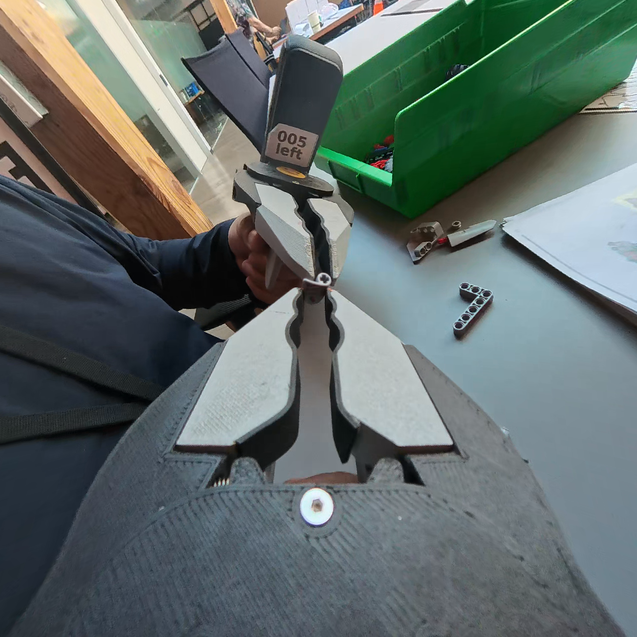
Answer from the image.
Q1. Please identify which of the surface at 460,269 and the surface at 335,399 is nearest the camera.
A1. the surface at 335,399

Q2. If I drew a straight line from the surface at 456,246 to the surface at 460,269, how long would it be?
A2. 0.029 m

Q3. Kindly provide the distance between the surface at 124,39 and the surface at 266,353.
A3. 5.565 m

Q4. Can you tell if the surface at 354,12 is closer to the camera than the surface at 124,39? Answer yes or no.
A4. yes

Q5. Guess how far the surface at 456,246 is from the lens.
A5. 0.243 m

